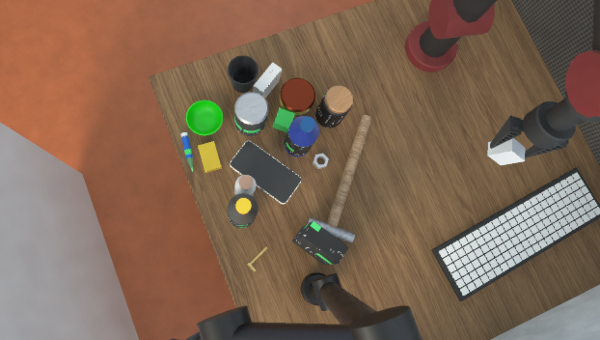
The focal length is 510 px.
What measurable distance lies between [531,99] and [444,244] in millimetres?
454

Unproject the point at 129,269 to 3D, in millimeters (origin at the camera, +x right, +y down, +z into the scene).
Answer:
(-577, 338, 1734)

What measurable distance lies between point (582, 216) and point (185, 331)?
123.9 cm

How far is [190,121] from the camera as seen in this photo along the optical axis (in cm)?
117.4

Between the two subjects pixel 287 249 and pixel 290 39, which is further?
pixel 290 39

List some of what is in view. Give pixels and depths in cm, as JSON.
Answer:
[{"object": "box", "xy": [267, 80], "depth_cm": 114.3}, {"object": "hammer", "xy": [345, 185], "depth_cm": 118.2}, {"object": "block", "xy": [209, 156], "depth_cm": 115.8}, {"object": "bottle", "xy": [245, 184], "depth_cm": 104.9}]

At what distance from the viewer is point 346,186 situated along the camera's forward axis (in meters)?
1.18

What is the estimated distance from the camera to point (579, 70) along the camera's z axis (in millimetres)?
766

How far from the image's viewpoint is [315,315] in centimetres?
114.4

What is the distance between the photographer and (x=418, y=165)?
1.24 m

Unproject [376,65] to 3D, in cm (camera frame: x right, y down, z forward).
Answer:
(19.3, -26.3, 127.6)

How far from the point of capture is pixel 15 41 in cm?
182.6

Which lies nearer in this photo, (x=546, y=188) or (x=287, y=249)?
(x=287, y=249)

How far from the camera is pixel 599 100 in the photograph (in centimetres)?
73.6

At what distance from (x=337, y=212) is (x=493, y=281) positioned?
396 millimetres

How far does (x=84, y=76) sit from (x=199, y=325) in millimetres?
1575

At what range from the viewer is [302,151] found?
1146 mm
